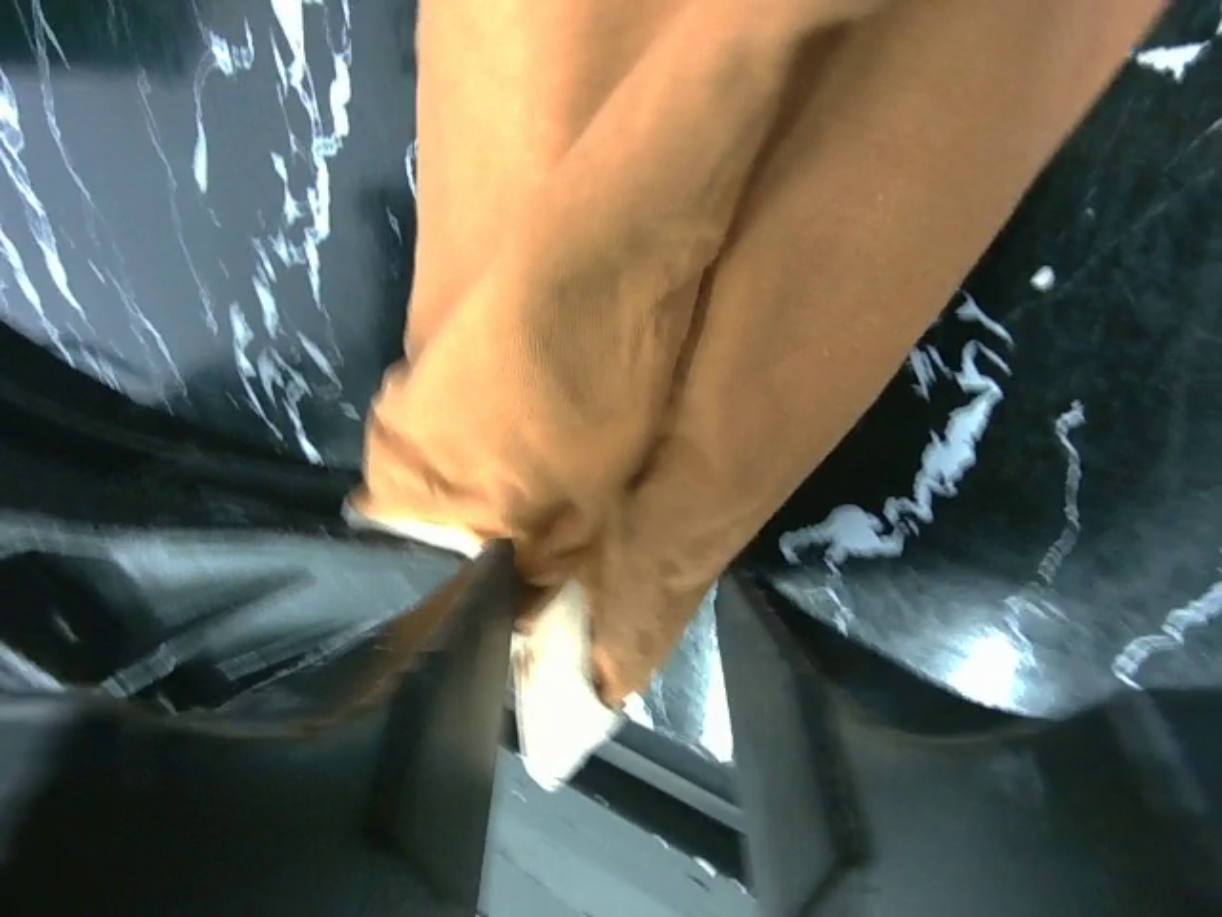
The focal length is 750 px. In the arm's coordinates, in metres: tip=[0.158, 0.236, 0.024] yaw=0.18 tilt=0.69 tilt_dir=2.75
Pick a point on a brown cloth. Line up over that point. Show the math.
Brown cloth: at (701, 214)
Spot straight below the gripper: (609, 564)
Error right in the picture ≈ 0.020 m
Error up in the picture ≈ 0.071 m
Picture right, in the arm's axes = (cos(yaw), sin(yaw)) = (cos(0.18), sin(0.18)) = (0.984, 0.179)
Picture up, in the arm's axes = (-sin(yaw), cos(yaw)) = (-0.179, 0.984)
Move = error right × picture right + error up × picture up = 0.020 × (0.984, 0.179) + 0.071 × (-0.179, 0.984) = (0.007, 0.073) m
Goal = tip + move = (0.158, 0.236) + (0.007, 0.073) = (0.165, 0.309) m
Length of the move = √(0.007² + 0.073²) = 0.073 m
Lined up before moving (within 0.02 m)? 0.073 ≥ 0.02, so no
